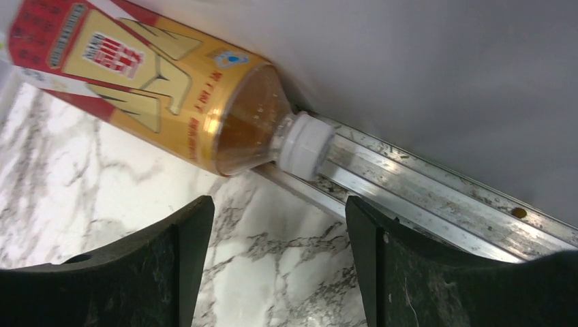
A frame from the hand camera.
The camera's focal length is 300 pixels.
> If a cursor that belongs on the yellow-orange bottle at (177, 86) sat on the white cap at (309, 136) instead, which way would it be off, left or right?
Right.
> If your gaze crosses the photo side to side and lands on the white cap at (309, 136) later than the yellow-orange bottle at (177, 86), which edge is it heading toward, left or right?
Right.
